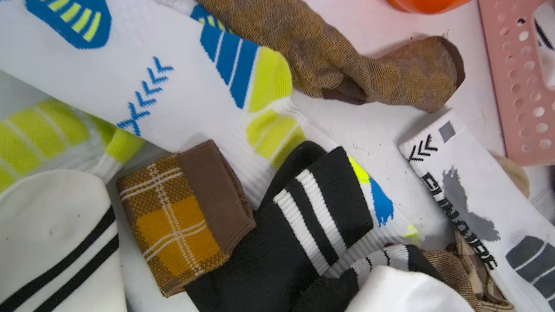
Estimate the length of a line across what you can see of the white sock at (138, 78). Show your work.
Real span ≈ 8.3 cm
Endpoints: (115, 124), (174, 10)
Span in the image = √((174 - 115)² + (124 - 10)²) = 128 px
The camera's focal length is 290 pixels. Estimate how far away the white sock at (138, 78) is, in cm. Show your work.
Depth = focal length · real span / span in the image = 290 · 8.3 / 128 = 18.8 cm
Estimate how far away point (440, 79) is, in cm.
25.4
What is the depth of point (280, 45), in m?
0.21
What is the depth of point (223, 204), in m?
0.17
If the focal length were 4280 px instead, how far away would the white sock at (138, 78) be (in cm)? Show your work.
Depth = focal length · real span / span in the image = 4280 · 8.3 / 128 = 277.5 cm
